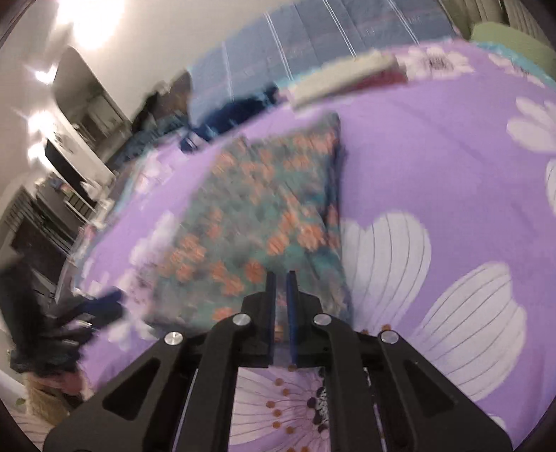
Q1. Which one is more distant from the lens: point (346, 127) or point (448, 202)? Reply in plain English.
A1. Given point (346, 127) and point (448, 202), the farther one from the lens is point (346, 127).

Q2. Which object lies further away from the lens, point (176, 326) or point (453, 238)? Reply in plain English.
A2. Of point (176, 326) and point (453, 238), the more distant from the viewpoint is point (176, 326).

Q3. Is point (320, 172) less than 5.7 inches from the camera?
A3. no

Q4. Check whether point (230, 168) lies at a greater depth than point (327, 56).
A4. no

